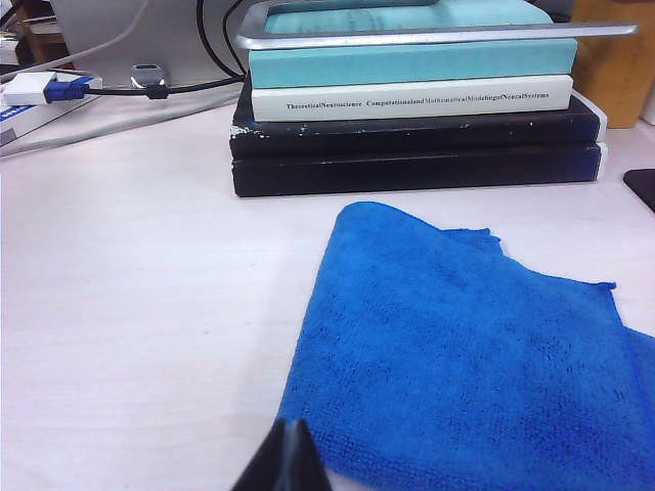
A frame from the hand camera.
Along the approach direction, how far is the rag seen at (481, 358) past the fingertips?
0.099 m along the approach axis.
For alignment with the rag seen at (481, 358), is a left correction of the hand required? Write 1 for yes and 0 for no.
0
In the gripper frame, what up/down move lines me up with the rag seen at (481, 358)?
The gripper should go 0.079 m down.
